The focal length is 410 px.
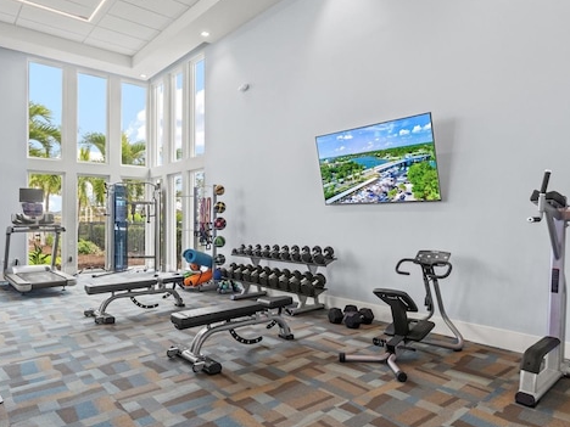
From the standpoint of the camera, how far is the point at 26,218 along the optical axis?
6.62m

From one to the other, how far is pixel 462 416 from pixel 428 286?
1321 millimetres

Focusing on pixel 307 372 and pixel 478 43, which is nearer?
pixel 307 372

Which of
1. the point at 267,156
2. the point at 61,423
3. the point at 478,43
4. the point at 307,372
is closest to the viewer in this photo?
the point at 61,423

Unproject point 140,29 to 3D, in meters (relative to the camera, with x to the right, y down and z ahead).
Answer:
(-2.57, -3.26, 7.18)

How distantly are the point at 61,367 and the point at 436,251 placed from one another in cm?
324

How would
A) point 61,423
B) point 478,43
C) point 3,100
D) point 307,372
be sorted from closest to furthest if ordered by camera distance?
point 61,423
point 307,372
point 478,43
point 3,100

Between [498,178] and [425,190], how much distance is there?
2.05 ft

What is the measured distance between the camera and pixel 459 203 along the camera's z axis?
373 centimetres

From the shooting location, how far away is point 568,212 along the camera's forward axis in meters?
2.74

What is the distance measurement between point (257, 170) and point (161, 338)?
3.00 metres

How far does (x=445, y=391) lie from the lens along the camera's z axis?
2.65 m

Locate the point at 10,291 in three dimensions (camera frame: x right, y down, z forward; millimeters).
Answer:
(-4256, 1207, 6220)

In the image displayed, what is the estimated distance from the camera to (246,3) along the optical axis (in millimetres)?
5754

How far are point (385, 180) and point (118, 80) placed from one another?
23.2ft

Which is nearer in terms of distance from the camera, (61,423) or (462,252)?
(61,423)

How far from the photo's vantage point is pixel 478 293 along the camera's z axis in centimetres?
361

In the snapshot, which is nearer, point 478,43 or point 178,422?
point 178,422

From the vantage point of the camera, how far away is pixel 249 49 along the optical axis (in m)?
6.21

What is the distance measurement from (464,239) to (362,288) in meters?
1.31

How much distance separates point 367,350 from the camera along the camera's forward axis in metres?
3.42

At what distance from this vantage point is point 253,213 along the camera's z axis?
6127 mm

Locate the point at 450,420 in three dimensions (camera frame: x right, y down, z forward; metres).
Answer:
(0.90, 1.14, 2.27)
